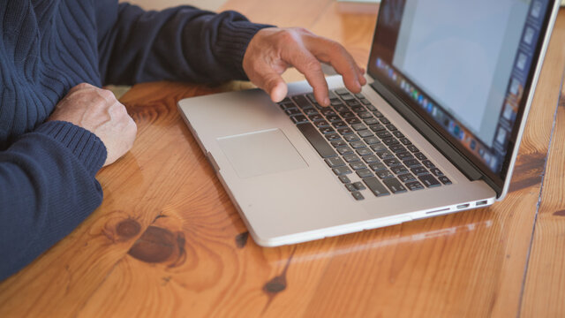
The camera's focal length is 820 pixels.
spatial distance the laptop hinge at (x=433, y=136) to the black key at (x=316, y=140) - 0.136 metres
